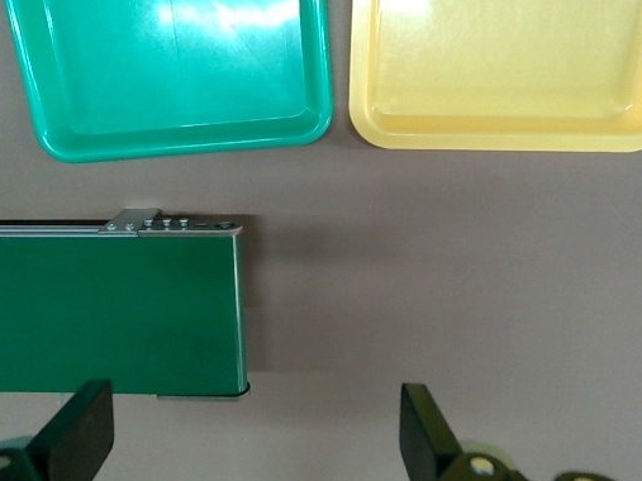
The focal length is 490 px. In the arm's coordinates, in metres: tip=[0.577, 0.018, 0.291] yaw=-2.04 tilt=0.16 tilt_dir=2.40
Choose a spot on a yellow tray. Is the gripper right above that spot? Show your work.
Yellow tray: pixel (513, 31)
Spot straight below the gripper: (292, 195)
Gap right in the image: about 0.183 m
Gap up in the image: about 0.140 m
Image right, in the arm's axes = (cos(yaw), sin(yaw)) = (cos(-2.04), sin(-2.04)) = (-0.452, -0.892)
Image up, in the arm's axes = (-sin(yaw), cos(yaw)) = (0.892, -0.452)
Move = gap right * image right + gap up * image up = 0.183 * (-0.452, -0.892) + 0.140 * (0.892, -0.452) = (0.042, -0.227) m
New position = tip + move = (0.577, 0.018) + (0.042, -0.227) = (0.619, -0.209) m
Length of the move = sqrt(0.042^2 + (-0.227)^2) = 0.231 m
Lined up (within 0.02 m)? 0.231 >= 0.02, so no
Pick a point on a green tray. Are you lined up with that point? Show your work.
Green tray: pixel (170, 31)
Spot straight below the gripper: (292, 195)
Gap right in the image: about -0.100 m
Gap up in the image: about 0.142 m
Image right, in the arm's axes = (cos(yaw), sin(yaw)) = (cos(-2.04), sin(-2.04)) = (-0.452, -0.892)
Image up, in the arm's axes = (-sin(yaw), cos(yaw)) = (0.892, -0.452)
Move = gap right * image right + gap up * image up = -0.100 * (-0.452, -0.892) + 0.142 * (0.892, -0.452) = (0.172, 0.025) m
New position = tip + move = (0.577, 0.018) + (0.172, 0.025) = (0.749, 0.043) m
Length of the move = sqrt(0.172^2 + 0.025^2) = 0.174 m
Lined up (within 0.02 m)? 0.174 >= 0.02, so no
